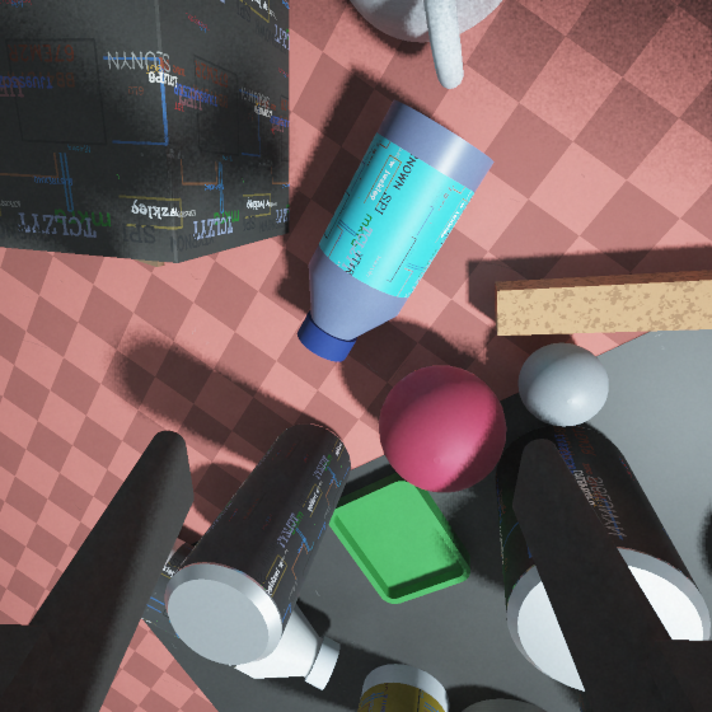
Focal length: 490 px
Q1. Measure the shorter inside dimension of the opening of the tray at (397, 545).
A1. 2 inches

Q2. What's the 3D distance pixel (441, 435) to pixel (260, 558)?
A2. 4 inches

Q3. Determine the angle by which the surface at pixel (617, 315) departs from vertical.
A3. 90°

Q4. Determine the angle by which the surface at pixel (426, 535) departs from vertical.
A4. 90°

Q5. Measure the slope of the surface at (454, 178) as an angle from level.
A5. 37°

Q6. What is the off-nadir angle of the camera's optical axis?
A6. 23°

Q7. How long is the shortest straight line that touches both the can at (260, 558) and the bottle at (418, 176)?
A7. 2 inches

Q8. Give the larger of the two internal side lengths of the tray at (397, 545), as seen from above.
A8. 3 inches

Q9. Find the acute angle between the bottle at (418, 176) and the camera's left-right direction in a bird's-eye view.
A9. 60°

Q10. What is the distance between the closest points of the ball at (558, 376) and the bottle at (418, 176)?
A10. 3 inches

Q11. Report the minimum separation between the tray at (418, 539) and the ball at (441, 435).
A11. 1 inch

